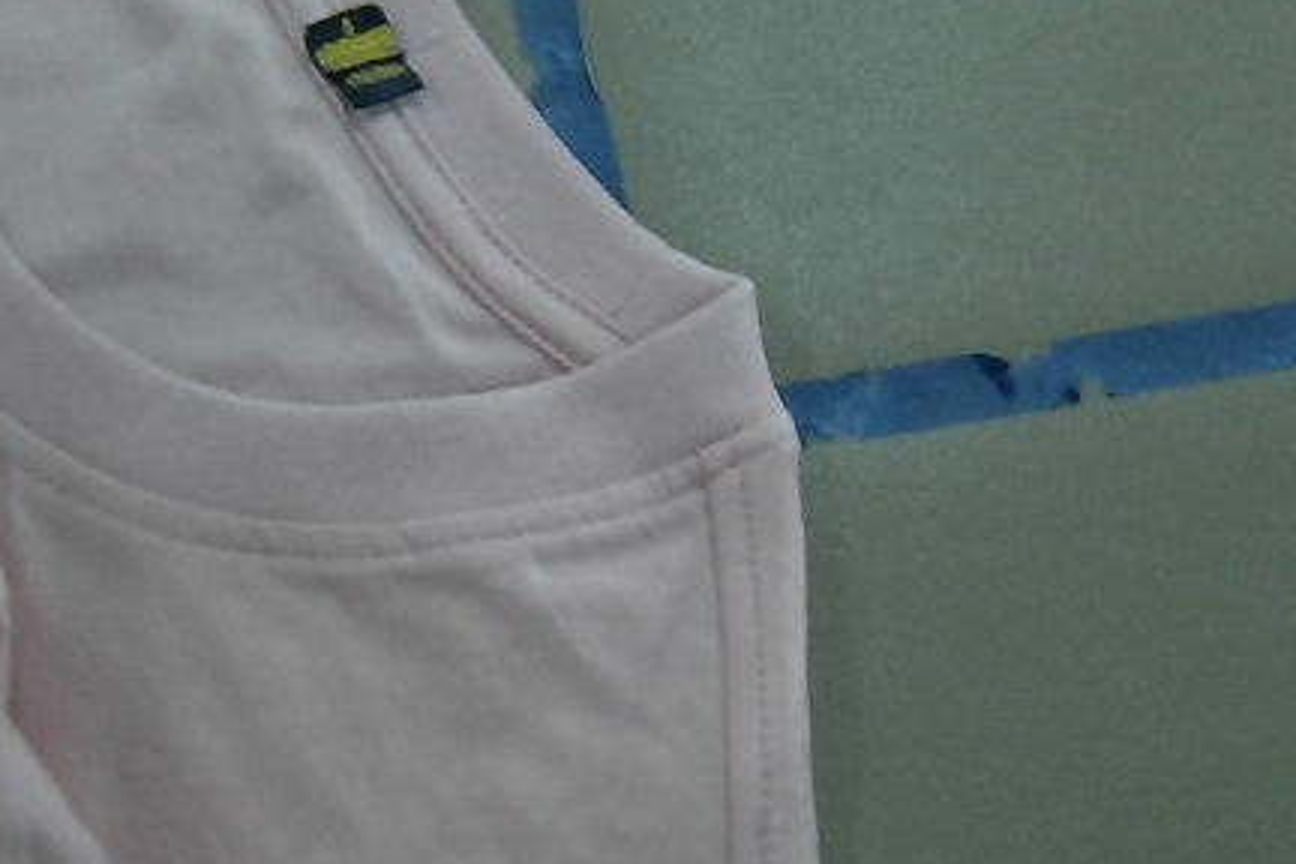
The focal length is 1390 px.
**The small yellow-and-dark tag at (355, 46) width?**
12 mm.

